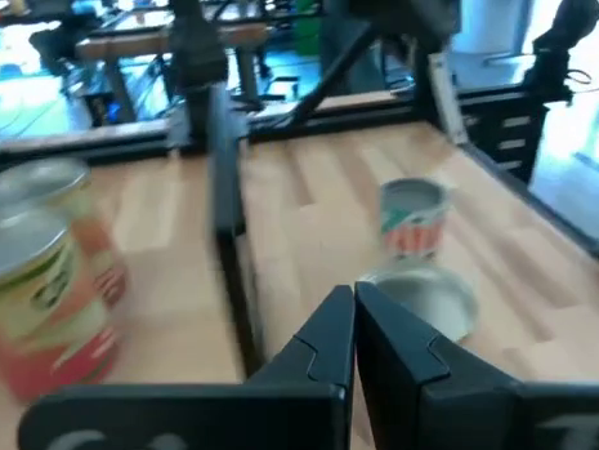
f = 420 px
Which is nearer in depth, point x=464, y=290 or point x=361, y=35?
=> point x=464, y=290
What is the depth separation between point x=560, y=346 and point x=573, y=178, the farther of the two? (Unit: inches) Digits only.
=> 79.5
Let me know the depth of point x=62, y=145. (Unit: inches) Digits only.
=> 27.2
camera to point x=573, y=261 distance pls
(Unit: inches) Digits only.
=> 15.0
